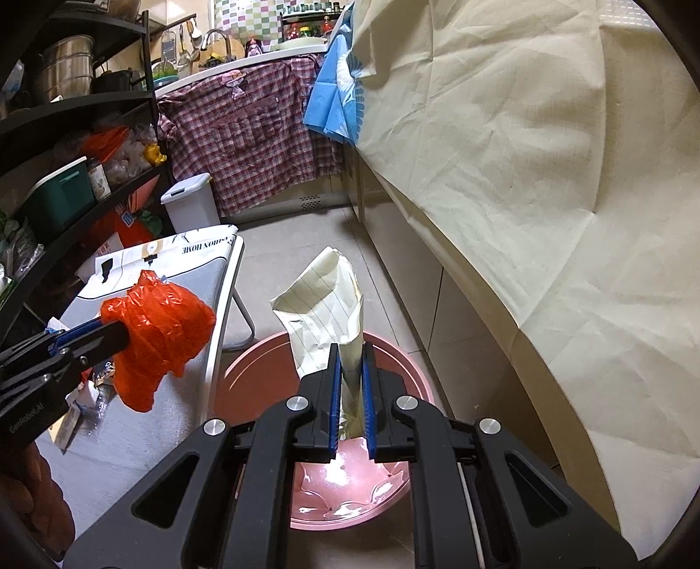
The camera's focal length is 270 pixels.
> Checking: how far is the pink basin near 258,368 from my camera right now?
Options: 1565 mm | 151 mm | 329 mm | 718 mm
329 mm
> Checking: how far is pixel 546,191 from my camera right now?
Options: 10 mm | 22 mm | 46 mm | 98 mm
98 mm
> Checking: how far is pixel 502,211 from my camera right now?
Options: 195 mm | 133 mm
133 mm
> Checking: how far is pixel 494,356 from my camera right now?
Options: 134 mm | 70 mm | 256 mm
256 mm
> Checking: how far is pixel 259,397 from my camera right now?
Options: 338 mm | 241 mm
338 mm
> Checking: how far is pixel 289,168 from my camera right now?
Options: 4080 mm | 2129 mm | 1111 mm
1111 mm
